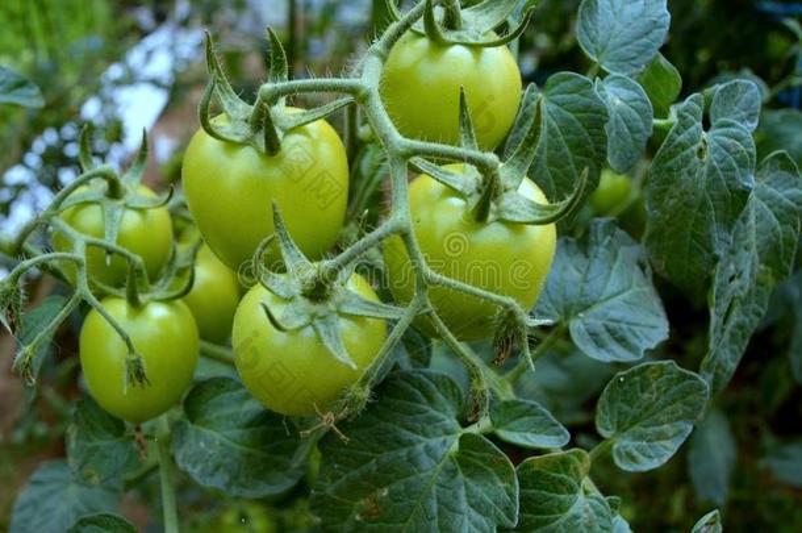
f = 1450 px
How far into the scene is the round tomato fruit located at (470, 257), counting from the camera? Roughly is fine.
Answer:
42 centimeters
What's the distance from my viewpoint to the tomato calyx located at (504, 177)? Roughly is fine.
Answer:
42 centimeters
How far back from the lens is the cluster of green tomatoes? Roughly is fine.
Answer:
45 centimeters
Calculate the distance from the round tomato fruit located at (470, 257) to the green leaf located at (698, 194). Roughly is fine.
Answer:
11 centimeters
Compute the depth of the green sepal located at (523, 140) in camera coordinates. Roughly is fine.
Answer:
42 centimeters
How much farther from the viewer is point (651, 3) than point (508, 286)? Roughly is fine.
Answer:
9 centimeters
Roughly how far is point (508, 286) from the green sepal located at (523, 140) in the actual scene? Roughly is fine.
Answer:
4 centimeters
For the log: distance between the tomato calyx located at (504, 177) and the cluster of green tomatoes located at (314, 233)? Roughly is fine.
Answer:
7 centimeters
